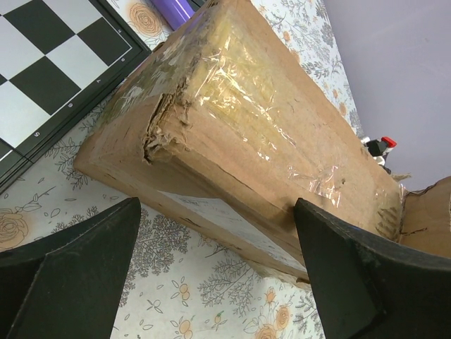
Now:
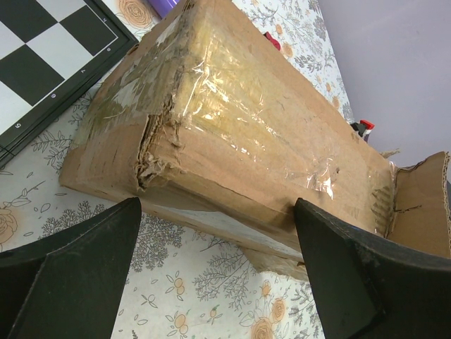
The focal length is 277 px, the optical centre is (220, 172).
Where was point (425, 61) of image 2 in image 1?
[434, 68]
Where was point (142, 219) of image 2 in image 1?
[148, 223]
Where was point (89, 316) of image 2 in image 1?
on the gripper
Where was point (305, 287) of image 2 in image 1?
[309, 294]
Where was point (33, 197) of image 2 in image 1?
[44, 202]
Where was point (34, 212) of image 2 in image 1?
[45, 217]
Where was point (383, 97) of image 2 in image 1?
[391, 103]
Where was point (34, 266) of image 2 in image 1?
on the gripper
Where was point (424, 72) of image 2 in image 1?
[432, 79]
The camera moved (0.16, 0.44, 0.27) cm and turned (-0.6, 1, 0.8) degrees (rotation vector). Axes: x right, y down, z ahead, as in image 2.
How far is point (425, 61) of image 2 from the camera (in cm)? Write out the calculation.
Same point in image 1: (434, 68)
Lens distortion: small
With the camera's turn undone = (434, 68) rotated by (0.6, -1, -0.8) degrees = (426, 63)
Disparity in y = 63 - 61 = 2 px, too small to triangulate
Estimated depth ~ 57.1 cm
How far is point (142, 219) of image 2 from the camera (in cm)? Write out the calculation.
Same point in image 1: (148, 223)
Lens distortion: small
With the camera's turn undone = (148, 223) rotated by (0.6, -1, -0.8) degrees = (144, 221)
Disparity in x = 144 - 142 = 2 px, too small to triangulate
Estimated depth ~ 26.8 cm
